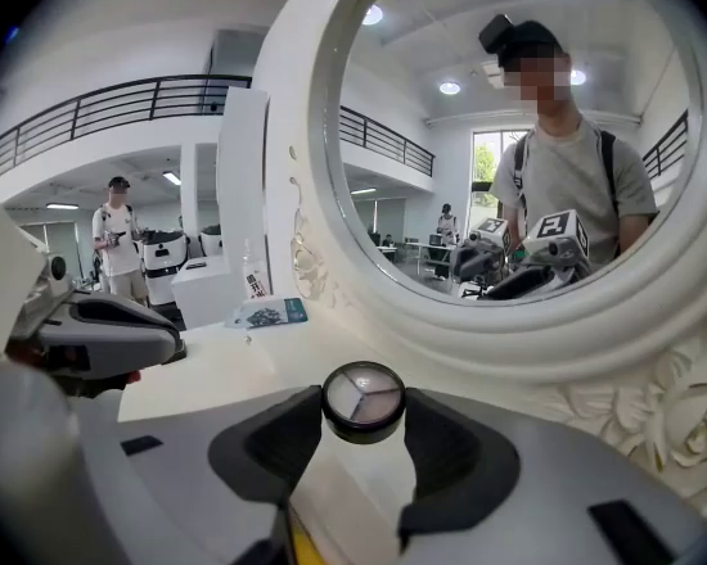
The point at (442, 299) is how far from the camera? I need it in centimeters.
18.0

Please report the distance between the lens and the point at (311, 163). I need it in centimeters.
28.8

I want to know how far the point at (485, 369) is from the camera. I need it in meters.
0.119

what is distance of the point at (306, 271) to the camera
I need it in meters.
0.354

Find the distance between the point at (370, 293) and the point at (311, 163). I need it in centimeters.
23.3

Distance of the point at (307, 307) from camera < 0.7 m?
yes

